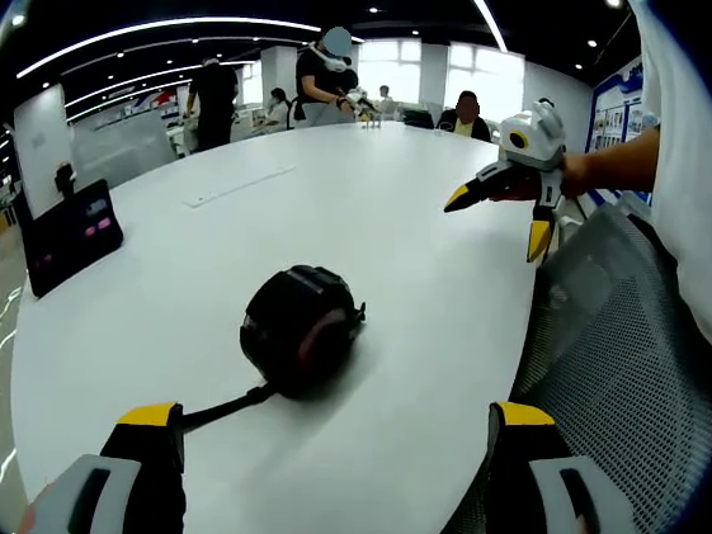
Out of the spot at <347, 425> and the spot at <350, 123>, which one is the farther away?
spot at <350, 123>
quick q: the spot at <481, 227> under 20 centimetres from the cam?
nope
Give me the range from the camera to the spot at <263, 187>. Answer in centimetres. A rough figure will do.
54
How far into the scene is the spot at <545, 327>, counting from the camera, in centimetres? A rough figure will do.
25
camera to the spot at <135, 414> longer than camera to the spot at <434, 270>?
nope
